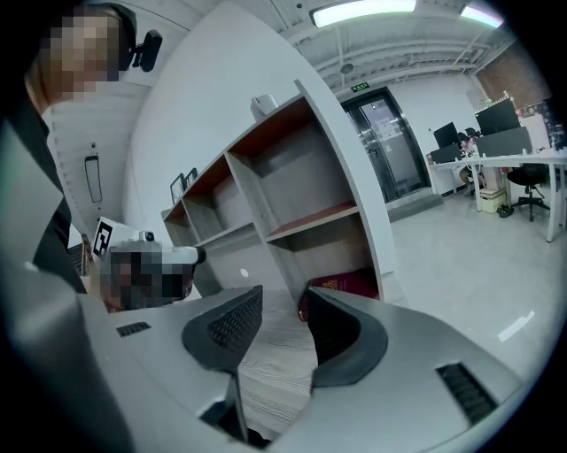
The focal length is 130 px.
<question>Looking at this photo, what's the depth of pixel x=198, y=292? A rough figure will do.</question>
<answer>26 inches</answer>
<question>Pixel x=282, y=264 is how far from the camera? A rough figure will do.</question>
<answer>16 inches</answer>
<question>Camera distance of the pack at x=343, y=285? A rough figure will do.</question>
<answer>15 inches</answer>
<question>How far away does pixel x=235, y=206 sit from the point where this was shot? A rough figure will do.</question>
<answer>21 inches</answer>
<question>20 inches: is pixel x=320, y=178 farther than that from the camera?</question>
<answer>no</answer>
<question>the depth at pixel x=219, y=170? A rough figure will do.</question>
<answer>17 inches</answer>
<question>How far off is pixel x=244, y=155 from whoever took this picture? A rough figure will do.</question>
<answer>16 inches</answer>
